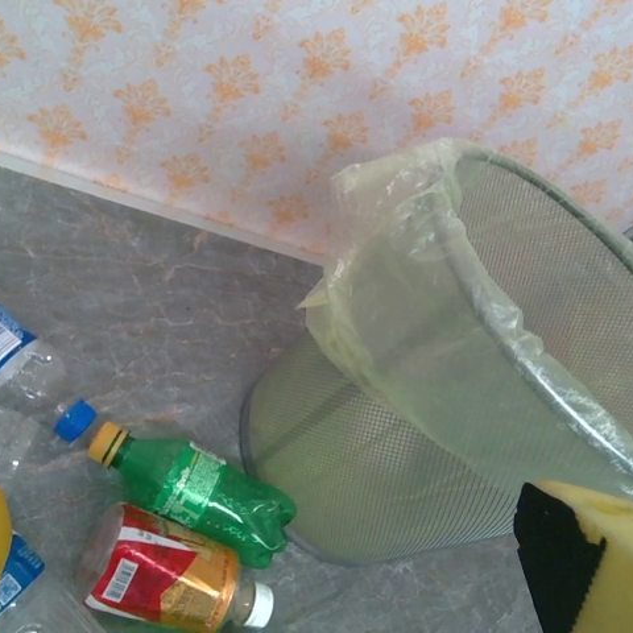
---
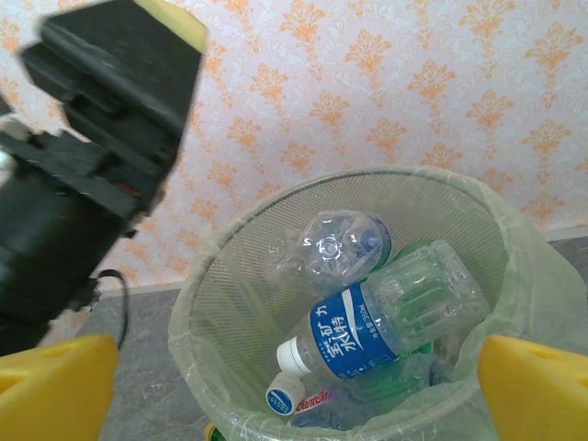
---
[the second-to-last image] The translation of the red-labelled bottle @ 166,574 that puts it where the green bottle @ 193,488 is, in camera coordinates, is 1.2 cm right, 4.0 cm up and 4.4 cm forward.
